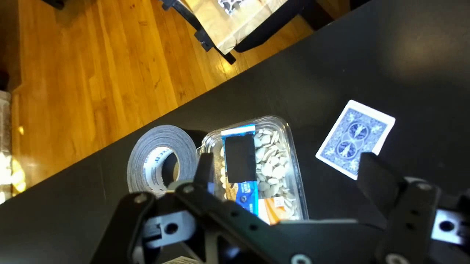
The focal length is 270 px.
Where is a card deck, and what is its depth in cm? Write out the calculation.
Pixel: (354, 139)
Edges: (337, 170), (374, 109)
Apparent size = √((374 - 337)² + (170 - 109)²) = 71 px
Real size ≈ 10.0 cm
Distance from the camera = focal length × real size / apparent size = 270 × 10.0 / 71 = 38.0 cm
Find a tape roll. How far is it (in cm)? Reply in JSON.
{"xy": [162, 157], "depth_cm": 51.9}
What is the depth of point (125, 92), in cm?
198.3
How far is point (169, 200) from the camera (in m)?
0.116
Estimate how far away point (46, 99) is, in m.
2.473
